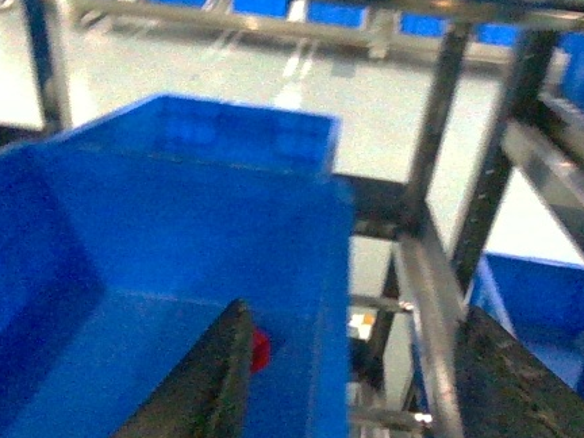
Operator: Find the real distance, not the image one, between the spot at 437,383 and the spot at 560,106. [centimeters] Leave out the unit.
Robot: 42.9
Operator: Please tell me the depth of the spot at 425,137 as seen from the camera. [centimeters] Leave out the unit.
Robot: 88.8
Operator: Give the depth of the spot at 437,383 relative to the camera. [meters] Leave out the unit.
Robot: 0.583
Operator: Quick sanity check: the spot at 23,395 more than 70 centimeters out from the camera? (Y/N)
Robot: N
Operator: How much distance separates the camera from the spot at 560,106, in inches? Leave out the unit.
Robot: 29.3
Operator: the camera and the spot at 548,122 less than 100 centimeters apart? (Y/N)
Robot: Y
